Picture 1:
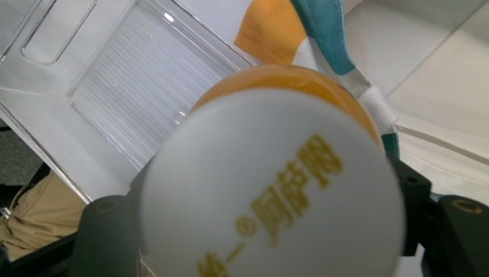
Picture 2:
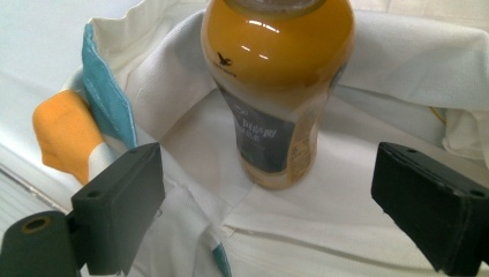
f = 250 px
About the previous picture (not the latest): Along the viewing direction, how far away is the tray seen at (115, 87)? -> 275 mm
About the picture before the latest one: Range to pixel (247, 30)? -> 181 mm
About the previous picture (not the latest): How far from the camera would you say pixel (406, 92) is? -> 213 mm
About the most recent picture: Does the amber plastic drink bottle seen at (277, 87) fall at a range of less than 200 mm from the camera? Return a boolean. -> true
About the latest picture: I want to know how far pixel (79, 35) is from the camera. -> 265 mm
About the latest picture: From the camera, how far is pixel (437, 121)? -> 211 mm
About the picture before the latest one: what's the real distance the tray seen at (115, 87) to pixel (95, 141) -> 66 mm
